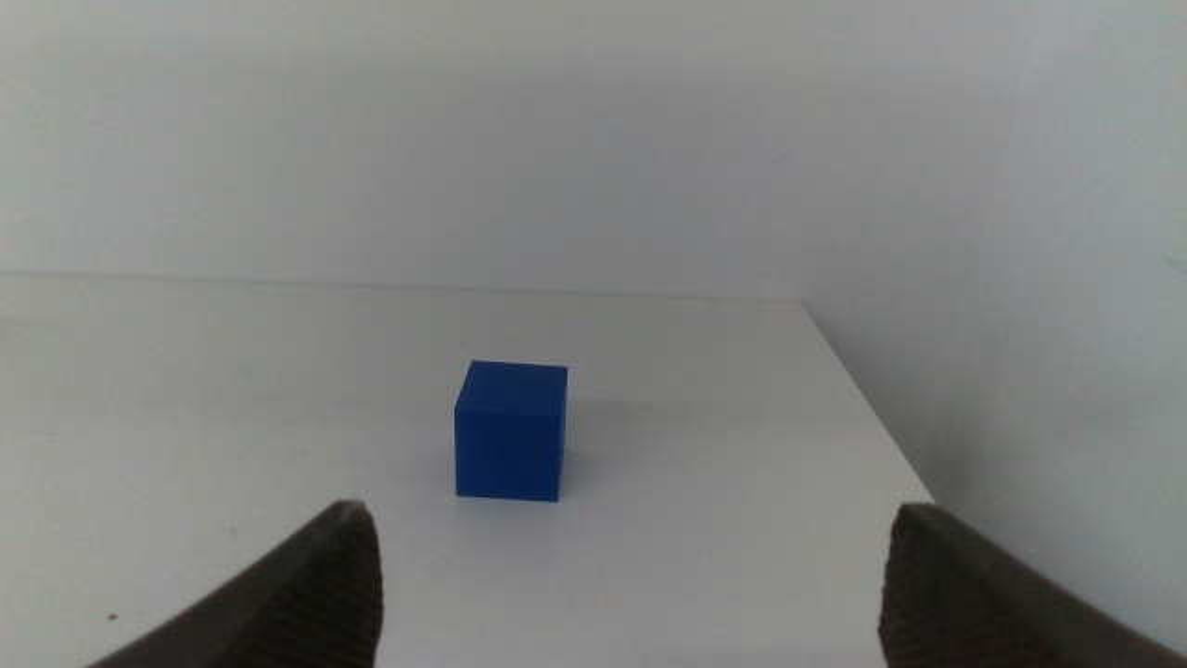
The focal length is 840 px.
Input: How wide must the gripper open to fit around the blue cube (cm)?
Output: Approx. 5.1 cm
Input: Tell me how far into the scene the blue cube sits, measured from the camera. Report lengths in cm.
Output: Approx. 39.3 cm
